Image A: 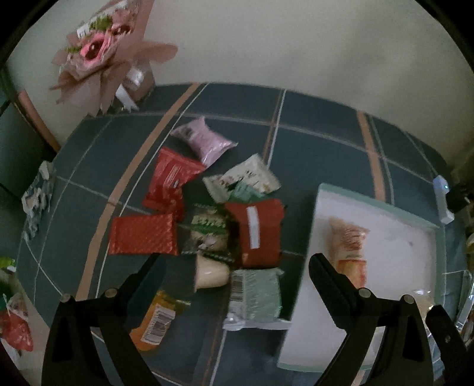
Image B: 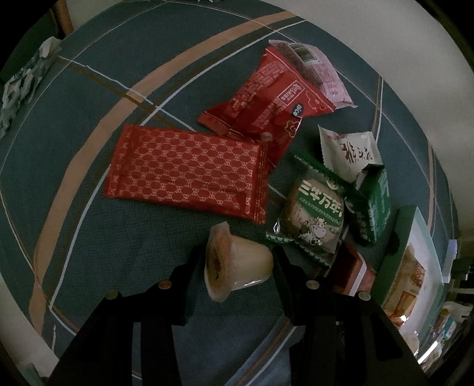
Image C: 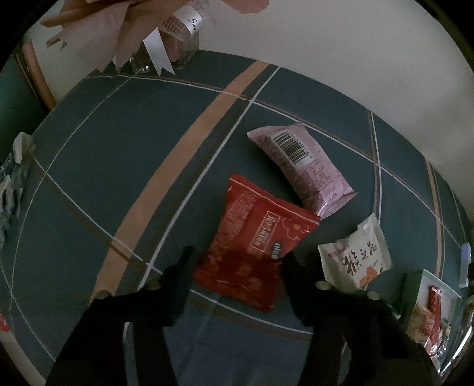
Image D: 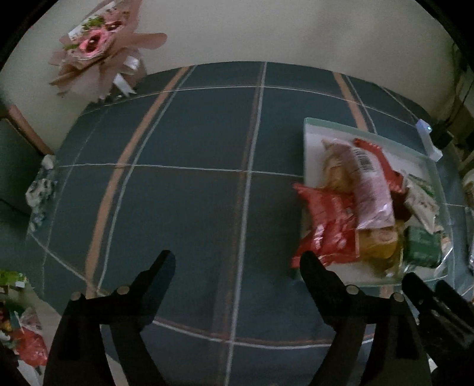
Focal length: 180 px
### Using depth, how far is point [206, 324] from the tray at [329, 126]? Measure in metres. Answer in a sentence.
The actual distance between point [206, 324] and the tray at [329, 126] is close to 0.318m.

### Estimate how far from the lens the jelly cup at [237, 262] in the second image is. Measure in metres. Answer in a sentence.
Judging by eye, the jelly cup at [237, 262] in the second image is 0.094m from the camera.

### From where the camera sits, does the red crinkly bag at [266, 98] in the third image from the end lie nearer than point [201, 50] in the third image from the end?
yes

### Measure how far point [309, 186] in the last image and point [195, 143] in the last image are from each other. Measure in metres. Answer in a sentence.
The 3D distance between point [309, 186] in the last image and point [195, 143] in the last image comes to 0.184m.

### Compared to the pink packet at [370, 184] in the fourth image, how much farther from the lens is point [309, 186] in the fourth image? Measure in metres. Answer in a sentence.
The depth offset of point [309, 186] in the fourth image relative to the pink packet at [370, 184] in the fourth image is 0.085m.

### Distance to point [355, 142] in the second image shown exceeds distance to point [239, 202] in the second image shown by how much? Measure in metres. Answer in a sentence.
Point [355, 142] in the second image shown is more remote from the camera than point [239, 202] in the second image shown by 0.021m.

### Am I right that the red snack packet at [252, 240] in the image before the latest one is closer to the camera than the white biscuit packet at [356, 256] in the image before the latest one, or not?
yes

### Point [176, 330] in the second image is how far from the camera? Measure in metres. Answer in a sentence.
Measured from the camera, point [176, 330] in the second image is 0.109m away.

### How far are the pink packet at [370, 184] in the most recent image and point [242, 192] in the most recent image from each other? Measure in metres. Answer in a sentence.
The actual distance between the pink packet at [370, 184] in the most recent image and point [242, 192] in the most recent image is close to 0.152m.

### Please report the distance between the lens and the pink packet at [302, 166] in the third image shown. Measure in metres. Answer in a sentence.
The distance from the camera to the pink packet at [302, 166] in the third image shown is 0.142m.

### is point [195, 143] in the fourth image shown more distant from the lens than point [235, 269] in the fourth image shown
yes

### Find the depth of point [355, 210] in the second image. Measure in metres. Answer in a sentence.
Point [355, 210] in the second image has a depth from the camera of 0.116m.

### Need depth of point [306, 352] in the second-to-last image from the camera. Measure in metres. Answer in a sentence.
The distance from the camera to point [306, 352] in the second-to-last image is 0.112m.

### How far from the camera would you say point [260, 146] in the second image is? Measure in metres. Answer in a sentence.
Point [260, 146] in the second image appears at a camera distance of 0.124m.

